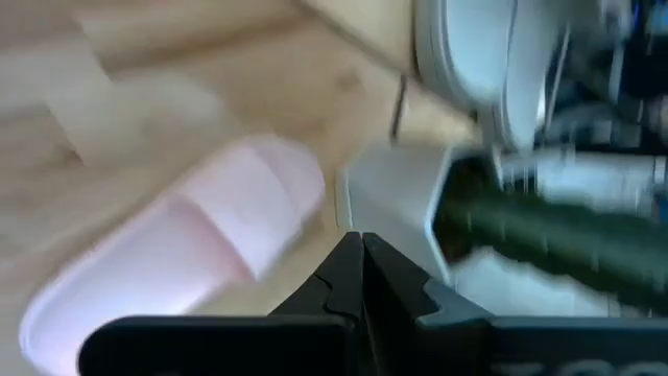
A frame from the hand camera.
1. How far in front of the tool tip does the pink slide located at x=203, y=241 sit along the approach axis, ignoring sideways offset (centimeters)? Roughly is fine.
17 centimeters
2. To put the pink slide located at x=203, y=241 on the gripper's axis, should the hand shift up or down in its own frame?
down
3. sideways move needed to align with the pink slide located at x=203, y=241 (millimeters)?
129 millimeters to the left
